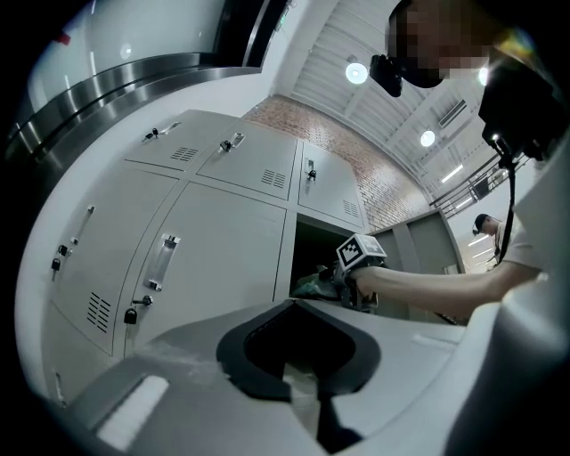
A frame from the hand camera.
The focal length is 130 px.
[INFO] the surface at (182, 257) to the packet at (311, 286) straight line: 12 inches
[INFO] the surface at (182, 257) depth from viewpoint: 8 inches
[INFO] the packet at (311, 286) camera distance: 14 inches
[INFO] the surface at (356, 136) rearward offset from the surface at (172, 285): 96 inches
